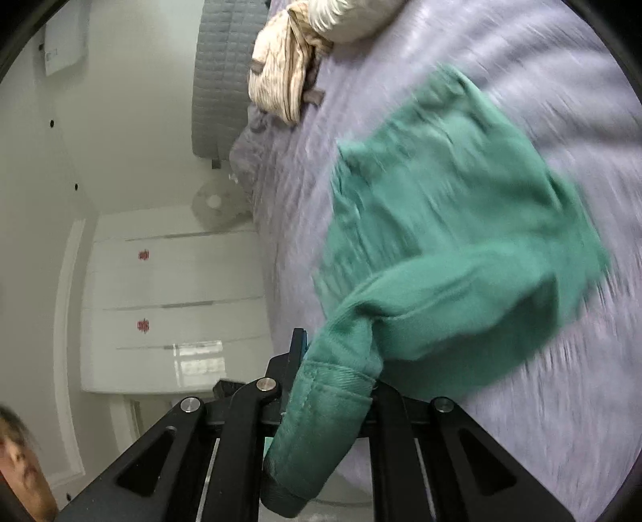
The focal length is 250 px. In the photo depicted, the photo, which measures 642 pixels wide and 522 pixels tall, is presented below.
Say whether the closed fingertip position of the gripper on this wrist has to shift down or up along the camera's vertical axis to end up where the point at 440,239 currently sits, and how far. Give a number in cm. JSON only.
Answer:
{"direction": "up", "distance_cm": 7.4}

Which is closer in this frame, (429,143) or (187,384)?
(429,143)

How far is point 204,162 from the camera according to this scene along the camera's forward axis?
6.492 feet

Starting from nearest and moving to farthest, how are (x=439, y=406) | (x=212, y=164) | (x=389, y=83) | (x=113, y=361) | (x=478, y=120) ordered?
(x=439, y=406) < (x=478, y=120) < (x=389, y=83) < (x=113, y=361) < (x=212, y=164)

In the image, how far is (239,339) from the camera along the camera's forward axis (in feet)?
6.678

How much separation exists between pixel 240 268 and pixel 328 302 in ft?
6.331

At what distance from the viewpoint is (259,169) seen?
1350mm

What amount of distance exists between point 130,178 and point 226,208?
1.063 meters

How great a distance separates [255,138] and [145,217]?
1709 mm

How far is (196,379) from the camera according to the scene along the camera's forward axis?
1.757m

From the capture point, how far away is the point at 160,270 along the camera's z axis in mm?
2022

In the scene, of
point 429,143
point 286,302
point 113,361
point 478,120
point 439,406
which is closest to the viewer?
point 439,406

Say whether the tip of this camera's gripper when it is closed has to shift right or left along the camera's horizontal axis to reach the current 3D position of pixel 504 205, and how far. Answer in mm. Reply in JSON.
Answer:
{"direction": "right", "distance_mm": 174}

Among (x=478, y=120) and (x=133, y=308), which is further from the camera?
(x=133, y=308)

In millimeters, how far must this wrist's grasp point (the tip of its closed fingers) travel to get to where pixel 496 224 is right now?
200

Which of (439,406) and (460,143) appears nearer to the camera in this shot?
(439,406)

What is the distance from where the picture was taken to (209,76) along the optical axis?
112.5cm

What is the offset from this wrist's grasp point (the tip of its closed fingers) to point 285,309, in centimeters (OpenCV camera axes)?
(-12.1, 10.5, 81.4)

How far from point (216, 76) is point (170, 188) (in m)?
1.325

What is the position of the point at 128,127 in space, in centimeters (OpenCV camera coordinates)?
(-148.8, -114.5, 128.0)

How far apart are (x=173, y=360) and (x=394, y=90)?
87.27 inches

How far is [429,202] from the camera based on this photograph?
267mm

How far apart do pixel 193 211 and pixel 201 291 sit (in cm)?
82.2

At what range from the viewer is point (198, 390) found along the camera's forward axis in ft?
5.670

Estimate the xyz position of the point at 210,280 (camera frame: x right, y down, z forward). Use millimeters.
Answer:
(-983, 78, 2169)

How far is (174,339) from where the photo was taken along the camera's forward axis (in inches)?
71.86

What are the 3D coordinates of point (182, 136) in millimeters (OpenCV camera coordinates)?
(-1119, -1134, 1624)
